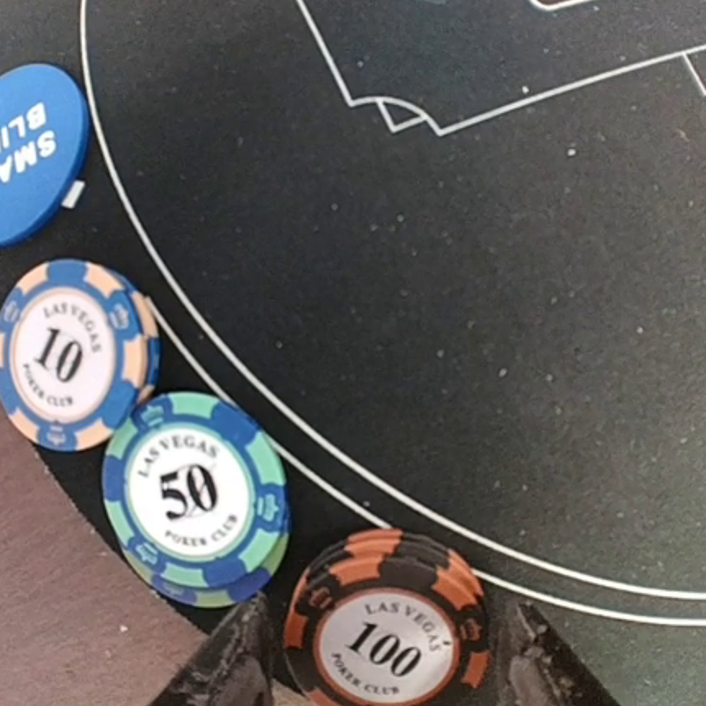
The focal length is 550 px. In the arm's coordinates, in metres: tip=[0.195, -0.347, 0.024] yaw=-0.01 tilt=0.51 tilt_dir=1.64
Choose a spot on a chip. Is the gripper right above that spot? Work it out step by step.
Chip: at (71, 344)
Going straight down, the gripper lands at: (383, 629)
Gap right in the image ≈ -0.064 m
Gap up in the image ≈ 0.053 m
Image right, in the arm's axes = (cos(yaw), sin(yaw)) = (cos(-0.01), sin(-0.01)) = (1.000, -0.010)
Image up, in the arm's axes = (-sin(yaw), cos(yaw)) = (0.010, 1.000)
Move = gap right · image right + gap up · image up = -0.064 · (1.000, -0.010) + 0.053 · (0.010, 1.000) = (-0.063, 0.054) m
New position = tip + move = (0.195, -0.347) + (-0.063, 0.054) = (0.132, -0.293) m
Length of the move = √((-0.063)² + 0.054²) = 0.083 m
Lined up (within 0.02 m)? 0.083 ≥ 0.02, so no
